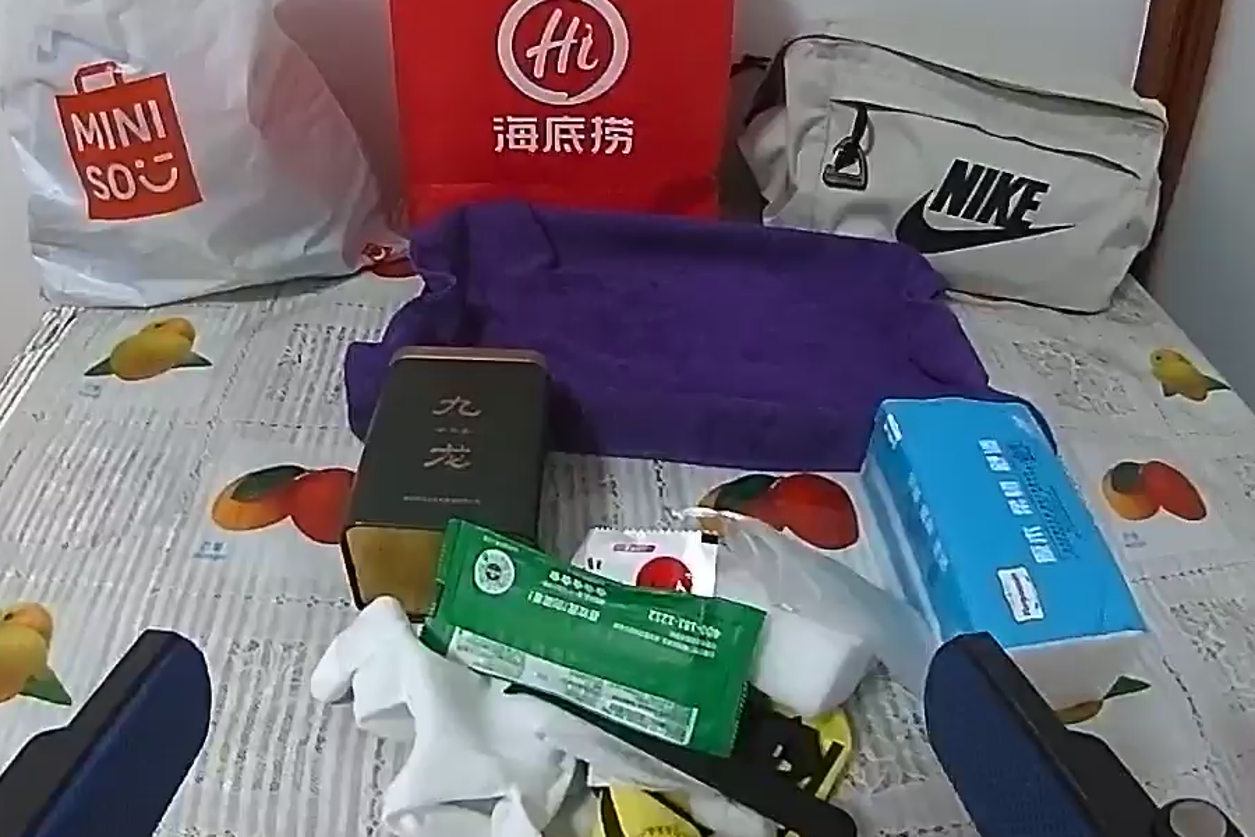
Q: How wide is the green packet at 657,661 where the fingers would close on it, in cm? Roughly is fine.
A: Probably around 5 centimetres.
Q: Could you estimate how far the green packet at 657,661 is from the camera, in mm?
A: Somewhere near 290 millimetres.
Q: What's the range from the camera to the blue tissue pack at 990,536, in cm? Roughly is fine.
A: I'd estimate 33 centimetres.
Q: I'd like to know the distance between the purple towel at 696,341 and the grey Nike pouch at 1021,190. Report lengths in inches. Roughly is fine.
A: Around 11 inches.
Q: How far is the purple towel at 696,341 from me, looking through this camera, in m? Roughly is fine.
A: Roughly 0.53 metres from the viewpoint.
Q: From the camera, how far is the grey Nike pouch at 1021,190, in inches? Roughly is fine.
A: Close to 22 inches.
